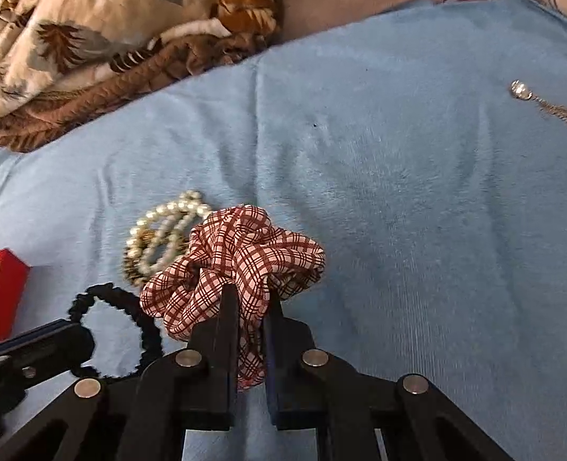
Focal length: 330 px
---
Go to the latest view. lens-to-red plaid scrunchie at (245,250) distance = 12.3cm
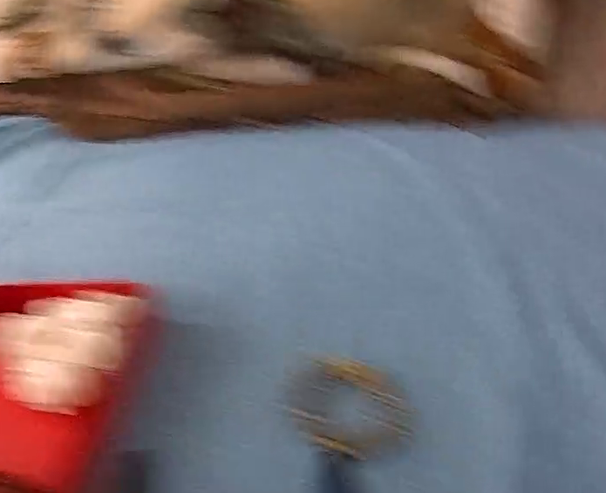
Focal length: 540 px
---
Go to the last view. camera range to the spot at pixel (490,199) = 41.1cm
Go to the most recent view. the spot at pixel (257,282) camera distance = 36.7cm
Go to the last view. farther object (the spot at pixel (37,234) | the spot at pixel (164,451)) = The spot at pixel (37,234)
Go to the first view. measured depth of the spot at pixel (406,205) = 18.8cm
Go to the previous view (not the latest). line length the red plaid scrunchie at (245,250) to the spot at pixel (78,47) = 41.1cm
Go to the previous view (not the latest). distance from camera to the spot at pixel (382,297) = 16.1cm
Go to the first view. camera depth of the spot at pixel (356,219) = 19.4cm
